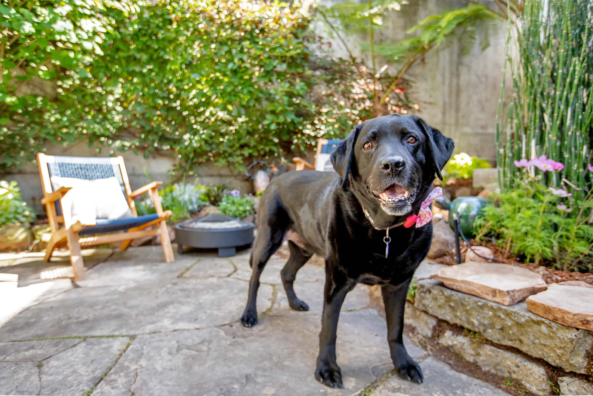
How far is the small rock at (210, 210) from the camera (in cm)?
456.6
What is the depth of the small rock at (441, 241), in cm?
265.2
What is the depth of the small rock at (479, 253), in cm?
224.2
